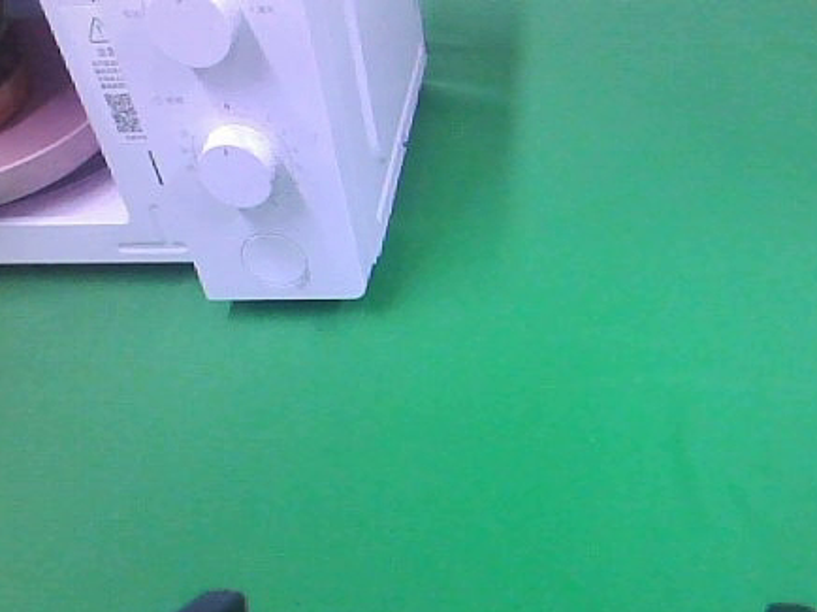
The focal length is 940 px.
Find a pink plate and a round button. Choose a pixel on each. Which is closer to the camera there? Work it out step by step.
Pink plate: pixel (48, 140), depth ≈ 54.3 cm
Round button: pixel (185, 42), depth ≈ 40.6 cm
Depths: 40.6 < 54.3
Closer: round button
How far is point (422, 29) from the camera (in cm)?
70.7
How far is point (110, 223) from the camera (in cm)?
51.4
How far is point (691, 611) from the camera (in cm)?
39.8
